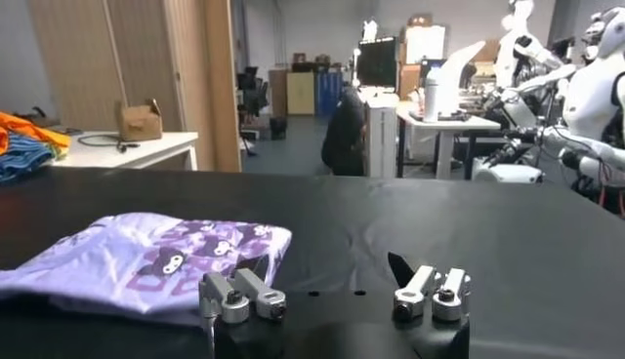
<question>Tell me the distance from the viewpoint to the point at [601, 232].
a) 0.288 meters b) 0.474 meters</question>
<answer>b</answer>
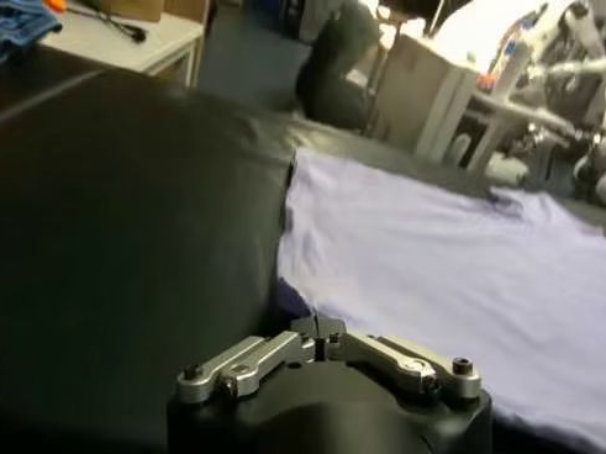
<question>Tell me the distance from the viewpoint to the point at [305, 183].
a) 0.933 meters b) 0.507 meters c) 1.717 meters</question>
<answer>b</answer>
